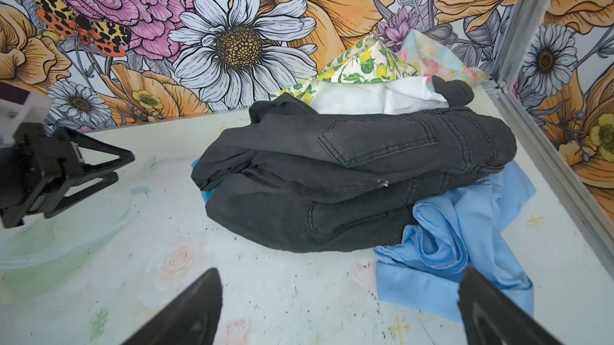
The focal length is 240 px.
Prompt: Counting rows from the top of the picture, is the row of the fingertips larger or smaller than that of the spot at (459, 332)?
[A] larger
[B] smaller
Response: B

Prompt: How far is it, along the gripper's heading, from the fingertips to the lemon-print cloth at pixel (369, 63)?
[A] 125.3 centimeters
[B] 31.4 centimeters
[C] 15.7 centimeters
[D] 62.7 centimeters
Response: B

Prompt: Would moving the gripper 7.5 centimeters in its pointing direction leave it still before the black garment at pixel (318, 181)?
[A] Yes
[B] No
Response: A

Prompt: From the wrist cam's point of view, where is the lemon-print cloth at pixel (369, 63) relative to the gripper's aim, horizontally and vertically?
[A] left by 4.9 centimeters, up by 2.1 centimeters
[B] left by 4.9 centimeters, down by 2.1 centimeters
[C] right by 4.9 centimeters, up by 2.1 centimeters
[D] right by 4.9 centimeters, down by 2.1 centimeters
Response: C

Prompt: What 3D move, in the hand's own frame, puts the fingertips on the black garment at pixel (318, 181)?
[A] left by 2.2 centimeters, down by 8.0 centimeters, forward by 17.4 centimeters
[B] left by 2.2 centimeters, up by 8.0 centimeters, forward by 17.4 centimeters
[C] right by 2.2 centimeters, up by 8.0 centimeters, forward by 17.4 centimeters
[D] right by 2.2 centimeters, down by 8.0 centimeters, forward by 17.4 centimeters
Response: A

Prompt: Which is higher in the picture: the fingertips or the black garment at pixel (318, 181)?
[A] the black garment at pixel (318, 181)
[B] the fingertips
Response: A

